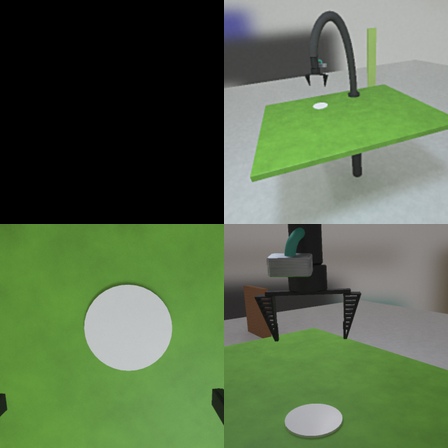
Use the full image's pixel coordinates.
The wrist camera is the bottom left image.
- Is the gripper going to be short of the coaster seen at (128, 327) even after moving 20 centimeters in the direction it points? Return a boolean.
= false
